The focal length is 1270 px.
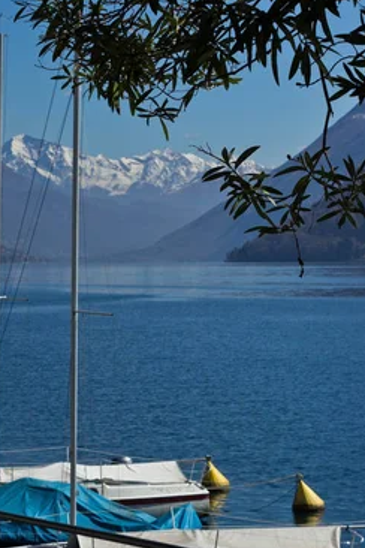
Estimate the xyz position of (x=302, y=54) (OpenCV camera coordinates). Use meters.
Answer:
(0.39, -0.71, 4.15)

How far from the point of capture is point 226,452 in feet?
133

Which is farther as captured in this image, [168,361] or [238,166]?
[168,361]

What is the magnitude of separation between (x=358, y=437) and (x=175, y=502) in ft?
57.1

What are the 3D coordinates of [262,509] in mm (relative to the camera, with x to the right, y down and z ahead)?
(1948, 5739, 30880)

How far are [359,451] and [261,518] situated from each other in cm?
1296

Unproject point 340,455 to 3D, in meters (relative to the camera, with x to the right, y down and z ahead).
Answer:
(5.07, 5.85, 40.89)

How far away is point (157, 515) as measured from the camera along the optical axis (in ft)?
93.7

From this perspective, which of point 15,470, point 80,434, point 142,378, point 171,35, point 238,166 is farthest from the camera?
point 142,378

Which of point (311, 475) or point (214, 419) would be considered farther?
point (214, 419)

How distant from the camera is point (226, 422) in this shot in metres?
48.6

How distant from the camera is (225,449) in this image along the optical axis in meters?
41.3

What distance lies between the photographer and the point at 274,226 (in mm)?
4708

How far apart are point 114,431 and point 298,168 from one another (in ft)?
135

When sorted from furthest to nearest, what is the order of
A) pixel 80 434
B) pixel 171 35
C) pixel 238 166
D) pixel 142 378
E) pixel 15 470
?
1. pixel 142 378
2. pixel 80 434
3. pixel 15 470
4. pixel 171 35
5. pixel 238 166

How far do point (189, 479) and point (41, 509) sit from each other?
8.82 m

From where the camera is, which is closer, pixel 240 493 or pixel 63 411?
pixel 240 493

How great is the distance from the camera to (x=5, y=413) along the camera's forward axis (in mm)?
49894

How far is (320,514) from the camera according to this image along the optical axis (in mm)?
30336

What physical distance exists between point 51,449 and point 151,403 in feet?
58.9

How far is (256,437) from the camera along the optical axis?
44648 millimetres

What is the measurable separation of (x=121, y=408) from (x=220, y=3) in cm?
4899

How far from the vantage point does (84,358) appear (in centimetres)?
7829
